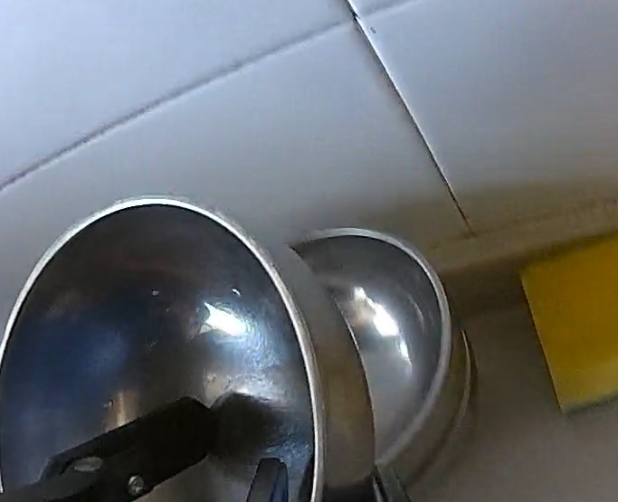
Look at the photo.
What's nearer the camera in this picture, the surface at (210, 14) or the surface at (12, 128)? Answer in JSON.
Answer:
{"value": "surface at (210, 14)"}
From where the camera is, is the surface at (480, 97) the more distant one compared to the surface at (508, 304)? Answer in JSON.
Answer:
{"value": false}
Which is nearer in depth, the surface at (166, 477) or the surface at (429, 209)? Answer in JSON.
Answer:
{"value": "surface at (166, 477)"}
